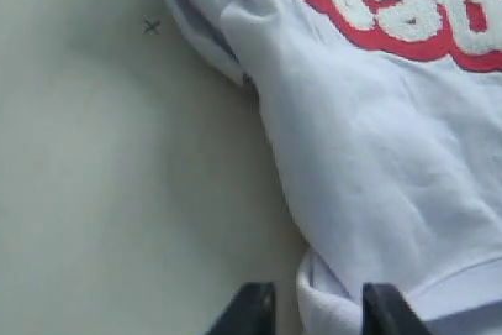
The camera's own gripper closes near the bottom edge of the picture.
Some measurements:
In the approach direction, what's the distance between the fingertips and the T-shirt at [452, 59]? ~7.7 inches
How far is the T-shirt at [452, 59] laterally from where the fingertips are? 2.5 inches right
